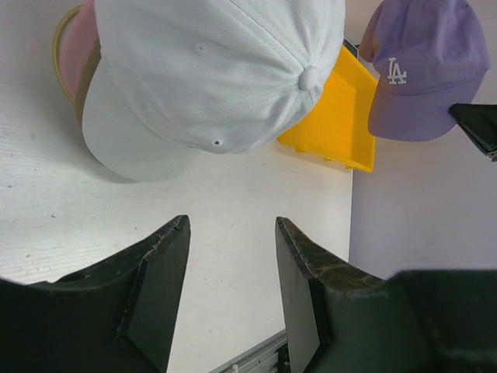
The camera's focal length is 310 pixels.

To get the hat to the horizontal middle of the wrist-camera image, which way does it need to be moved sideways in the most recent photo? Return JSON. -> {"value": "right"}
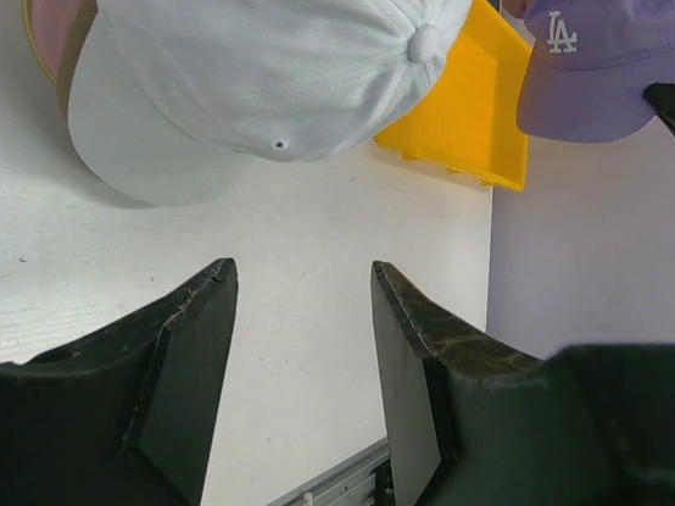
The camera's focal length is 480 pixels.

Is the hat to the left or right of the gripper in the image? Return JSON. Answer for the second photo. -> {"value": "left"}
